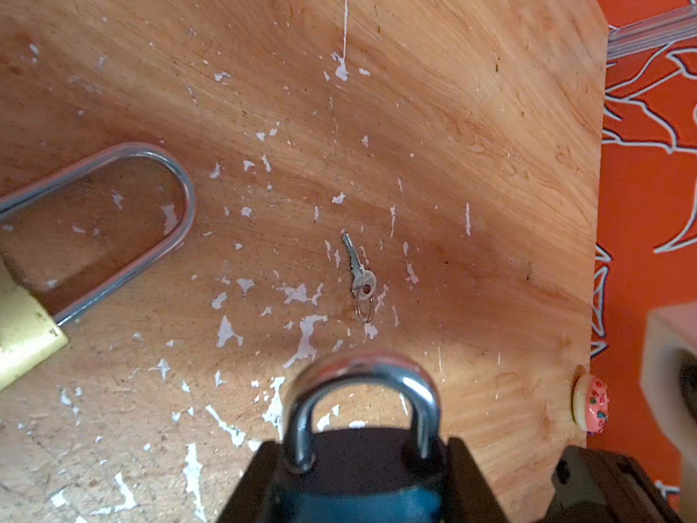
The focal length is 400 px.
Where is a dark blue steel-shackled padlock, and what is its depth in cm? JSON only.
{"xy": [357, 480], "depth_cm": 8.0}
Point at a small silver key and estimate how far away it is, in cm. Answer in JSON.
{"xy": [362, 275], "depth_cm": 26.4}
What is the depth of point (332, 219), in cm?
24.8
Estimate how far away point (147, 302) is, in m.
0.174
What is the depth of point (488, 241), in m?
0.386
